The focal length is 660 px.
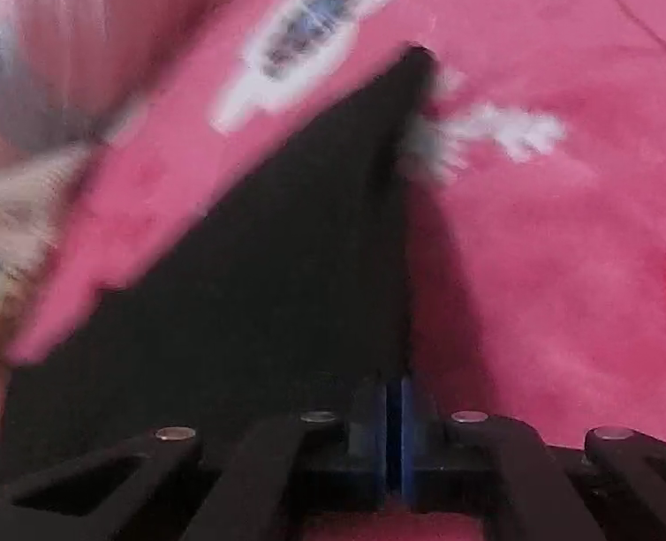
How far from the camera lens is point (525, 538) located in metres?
0.065

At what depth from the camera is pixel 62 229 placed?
2.634 feet

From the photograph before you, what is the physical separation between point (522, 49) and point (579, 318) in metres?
0.171

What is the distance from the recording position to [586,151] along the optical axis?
0.237 metres

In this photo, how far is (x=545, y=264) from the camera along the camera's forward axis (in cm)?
21.9

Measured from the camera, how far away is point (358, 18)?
514mm

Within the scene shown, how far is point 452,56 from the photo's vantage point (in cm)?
35.7

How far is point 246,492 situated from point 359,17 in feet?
1.616

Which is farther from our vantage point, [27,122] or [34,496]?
[27,122]

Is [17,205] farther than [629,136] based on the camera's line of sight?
Yes

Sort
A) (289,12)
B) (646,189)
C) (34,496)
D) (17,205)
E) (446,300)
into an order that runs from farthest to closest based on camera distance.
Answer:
(17,205), (289,12), (446,300), (646,189), (34,496)

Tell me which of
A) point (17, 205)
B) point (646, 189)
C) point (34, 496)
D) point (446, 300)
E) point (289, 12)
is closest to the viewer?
point (34, 496)

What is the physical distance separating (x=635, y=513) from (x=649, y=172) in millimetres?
167

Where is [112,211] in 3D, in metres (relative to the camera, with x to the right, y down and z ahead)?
(-0.246, -0.063, 0.707)

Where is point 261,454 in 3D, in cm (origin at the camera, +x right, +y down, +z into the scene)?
(-1.0, 2.5, 8.9)

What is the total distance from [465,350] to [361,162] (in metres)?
0.125

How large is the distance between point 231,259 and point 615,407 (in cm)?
22.0

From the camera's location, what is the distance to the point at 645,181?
0.679 ft

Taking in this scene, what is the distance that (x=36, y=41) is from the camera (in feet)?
2.535

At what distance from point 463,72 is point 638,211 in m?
0.162

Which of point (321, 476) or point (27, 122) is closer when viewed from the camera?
point (321, 476)

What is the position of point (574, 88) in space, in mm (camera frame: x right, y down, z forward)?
(103, -78, 263)

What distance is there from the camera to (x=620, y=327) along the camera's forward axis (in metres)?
0.183
